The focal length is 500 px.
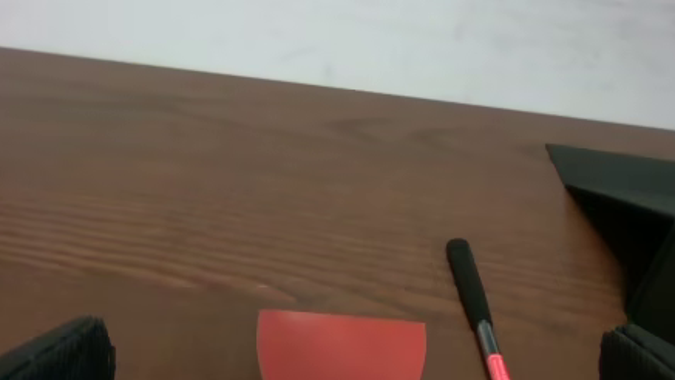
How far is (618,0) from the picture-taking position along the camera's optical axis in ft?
1.701

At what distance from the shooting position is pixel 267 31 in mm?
589

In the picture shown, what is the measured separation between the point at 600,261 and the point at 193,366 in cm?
30.2

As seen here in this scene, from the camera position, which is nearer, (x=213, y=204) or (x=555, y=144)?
(x=213, y=204)

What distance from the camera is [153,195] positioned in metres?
0.411

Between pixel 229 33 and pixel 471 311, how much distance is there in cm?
43.7

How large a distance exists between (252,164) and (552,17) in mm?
365

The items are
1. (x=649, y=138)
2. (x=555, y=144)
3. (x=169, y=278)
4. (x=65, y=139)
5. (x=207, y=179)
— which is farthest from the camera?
(x=649, y=138)

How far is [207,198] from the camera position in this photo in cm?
41.2

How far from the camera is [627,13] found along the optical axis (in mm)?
524

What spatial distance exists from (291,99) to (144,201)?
0.756ft

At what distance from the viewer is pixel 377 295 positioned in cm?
33.6

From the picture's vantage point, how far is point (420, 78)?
1.951 ft

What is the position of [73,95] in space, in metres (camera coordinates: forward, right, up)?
(0.547, -0.284, 0.103)

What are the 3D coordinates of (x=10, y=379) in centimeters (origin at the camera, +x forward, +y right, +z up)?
(7.2, -4.5, -2.6)

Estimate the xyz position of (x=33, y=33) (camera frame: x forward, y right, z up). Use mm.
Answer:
(629, -378, 195)

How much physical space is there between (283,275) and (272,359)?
0.262 ft

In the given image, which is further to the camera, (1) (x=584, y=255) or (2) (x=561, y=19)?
(2) (x=561, y=19)

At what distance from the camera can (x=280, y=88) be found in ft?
1.965

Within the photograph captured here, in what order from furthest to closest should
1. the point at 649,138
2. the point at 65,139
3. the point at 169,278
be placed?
the point at 649,138 → the point at 65,139 → the point at 169,278

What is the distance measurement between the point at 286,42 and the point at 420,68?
163 mm

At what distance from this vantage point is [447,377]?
0.287m

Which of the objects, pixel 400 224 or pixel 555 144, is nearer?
pixel 400 224
